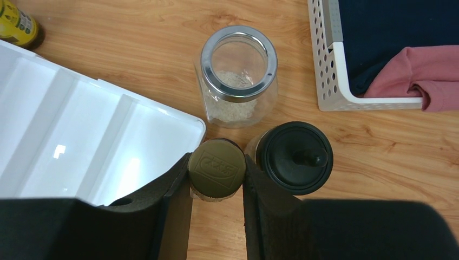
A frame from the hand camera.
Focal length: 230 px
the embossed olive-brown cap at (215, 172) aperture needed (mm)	28
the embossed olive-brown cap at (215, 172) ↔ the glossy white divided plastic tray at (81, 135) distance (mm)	248
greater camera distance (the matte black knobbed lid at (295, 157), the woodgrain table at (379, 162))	woodgrain table
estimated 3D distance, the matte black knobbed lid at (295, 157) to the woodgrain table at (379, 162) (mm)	196
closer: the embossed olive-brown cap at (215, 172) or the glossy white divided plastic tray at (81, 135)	embossed olive-brown cap
